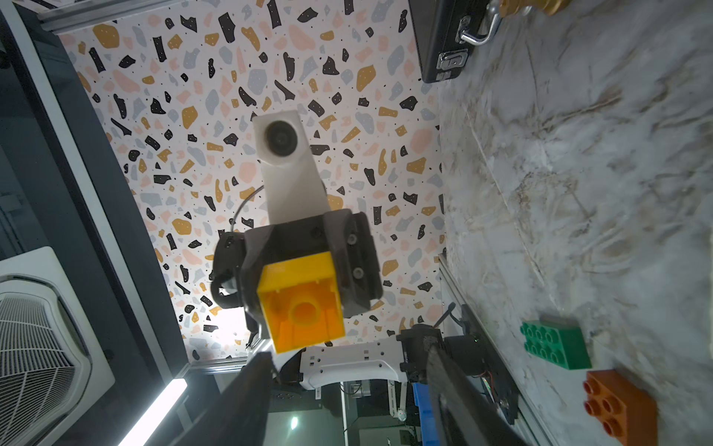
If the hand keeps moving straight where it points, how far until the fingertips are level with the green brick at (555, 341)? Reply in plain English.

0.098 m.

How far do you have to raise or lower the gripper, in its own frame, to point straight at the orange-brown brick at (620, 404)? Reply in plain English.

Approximately 0.097 m down.

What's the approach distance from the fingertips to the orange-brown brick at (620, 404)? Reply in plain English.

Approximately 0.042 m.

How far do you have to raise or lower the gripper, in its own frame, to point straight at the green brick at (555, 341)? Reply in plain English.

The gripper should go 0.106 m down.

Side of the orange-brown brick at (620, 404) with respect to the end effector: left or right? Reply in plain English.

Right, judging by the image.

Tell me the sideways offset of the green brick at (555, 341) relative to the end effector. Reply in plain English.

Estimate: 0.187 m right.

